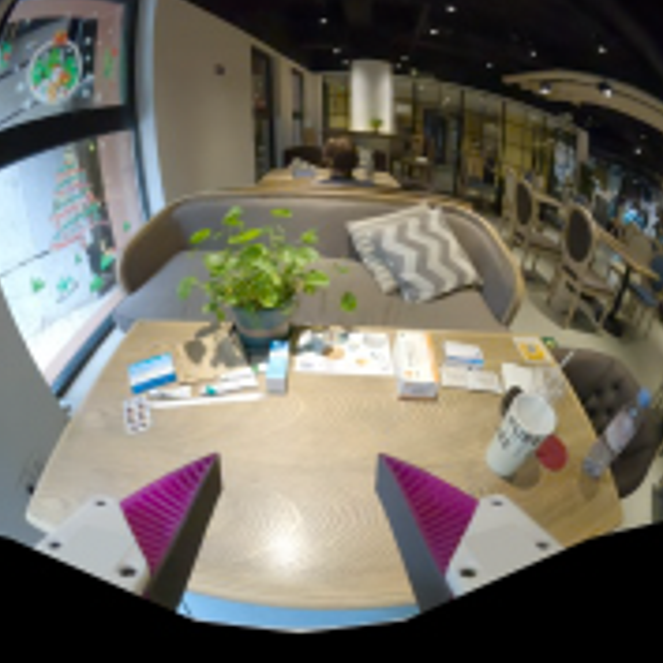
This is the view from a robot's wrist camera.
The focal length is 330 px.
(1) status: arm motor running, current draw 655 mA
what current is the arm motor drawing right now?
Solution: the arm motor is drawing 655 mA.
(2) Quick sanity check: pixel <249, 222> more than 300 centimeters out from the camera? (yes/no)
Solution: No.
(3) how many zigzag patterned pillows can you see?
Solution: just one
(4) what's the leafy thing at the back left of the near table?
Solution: a potted plant
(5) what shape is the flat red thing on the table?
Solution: it's round, like a disc.
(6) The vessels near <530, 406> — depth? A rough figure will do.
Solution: 48 centimeters.
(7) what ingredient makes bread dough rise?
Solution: yeast
